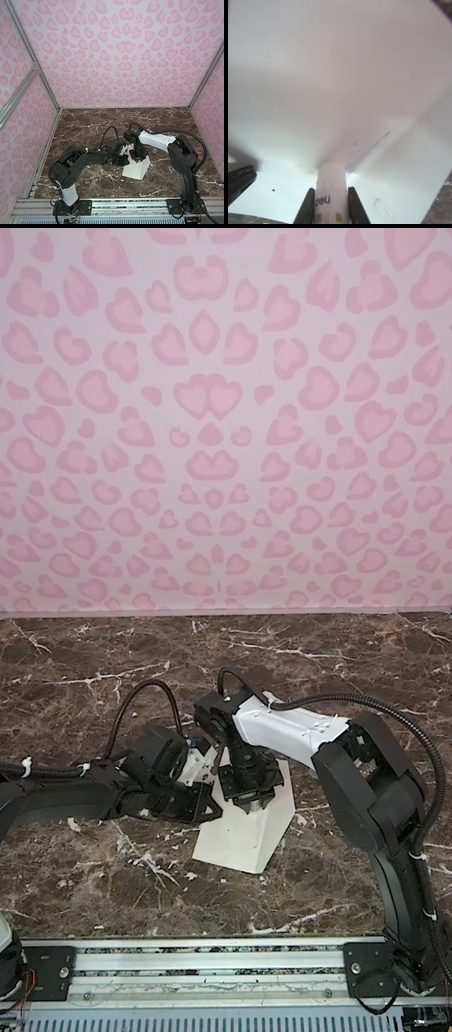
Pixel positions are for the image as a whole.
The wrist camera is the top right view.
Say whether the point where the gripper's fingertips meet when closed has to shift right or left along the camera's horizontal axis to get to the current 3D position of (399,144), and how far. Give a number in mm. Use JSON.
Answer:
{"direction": "right", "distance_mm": 52}

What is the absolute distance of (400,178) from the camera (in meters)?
0.12

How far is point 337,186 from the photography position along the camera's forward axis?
0.275ft

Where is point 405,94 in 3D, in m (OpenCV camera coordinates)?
(0.037, -0.009, 0.075)

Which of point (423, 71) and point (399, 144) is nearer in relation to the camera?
point (423, 71)

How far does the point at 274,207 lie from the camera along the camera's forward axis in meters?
0.13

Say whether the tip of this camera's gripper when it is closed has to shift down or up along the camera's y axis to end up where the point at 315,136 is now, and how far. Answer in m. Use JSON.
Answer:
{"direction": "up", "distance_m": 0.035}

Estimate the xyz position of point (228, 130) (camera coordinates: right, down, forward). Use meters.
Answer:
(-0.071, 0.011, 0.075)

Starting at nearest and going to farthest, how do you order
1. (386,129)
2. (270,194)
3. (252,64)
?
(252,64), (386,129), (270,194)

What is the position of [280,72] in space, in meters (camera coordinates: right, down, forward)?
(-0.030, -0.018, 0.061)

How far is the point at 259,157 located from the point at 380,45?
0.337 ft

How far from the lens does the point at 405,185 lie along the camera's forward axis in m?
0.13

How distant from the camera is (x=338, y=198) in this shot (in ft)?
0.26

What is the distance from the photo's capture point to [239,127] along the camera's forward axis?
0.07 meters

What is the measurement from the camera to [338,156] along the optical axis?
96 millimetres

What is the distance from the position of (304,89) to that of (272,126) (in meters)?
0.03

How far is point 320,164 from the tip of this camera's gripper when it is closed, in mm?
15

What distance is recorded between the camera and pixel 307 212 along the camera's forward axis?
0.216 feet

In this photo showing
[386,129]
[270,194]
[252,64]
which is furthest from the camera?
[270,194]

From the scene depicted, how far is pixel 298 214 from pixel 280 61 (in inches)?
2.92

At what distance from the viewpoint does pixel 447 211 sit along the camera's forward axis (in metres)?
0.17

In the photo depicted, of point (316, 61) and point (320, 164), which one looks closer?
point (316, 61)

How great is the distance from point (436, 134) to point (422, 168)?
0.119 ft

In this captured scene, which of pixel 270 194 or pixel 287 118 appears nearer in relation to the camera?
pixel 287 118

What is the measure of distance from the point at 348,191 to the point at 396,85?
69 millimetres

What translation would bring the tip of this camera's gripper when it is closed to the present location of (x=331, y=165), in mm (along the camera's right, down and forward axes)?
(2, -12, 2)

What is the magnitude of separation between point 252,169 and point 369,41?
11.0cm
